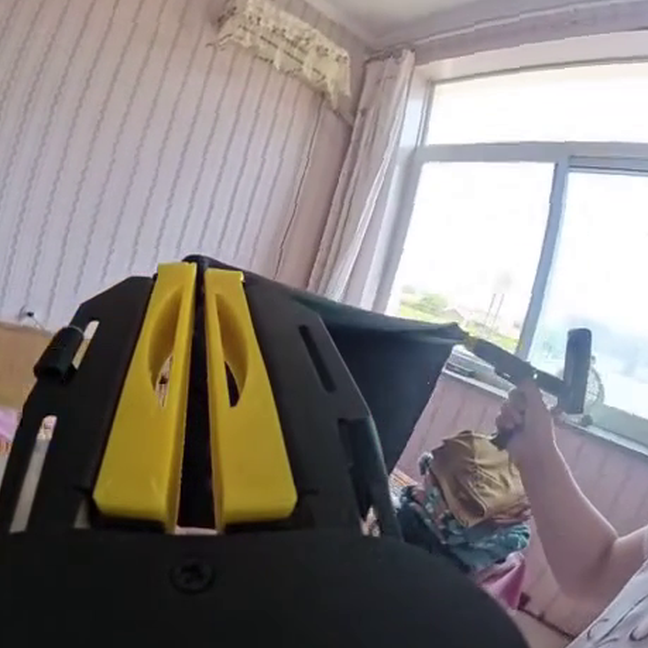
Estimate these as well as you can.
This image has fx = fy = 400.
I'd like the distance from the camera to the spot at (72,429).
6.3 centimeters.
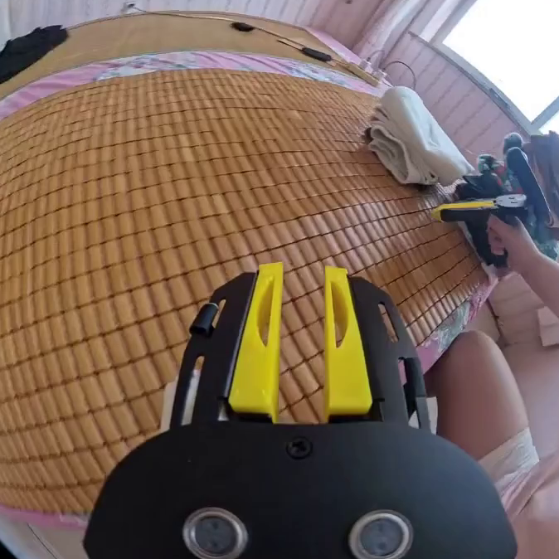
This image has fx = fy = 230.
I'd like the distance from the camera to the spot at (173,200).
33.0 centimeters.
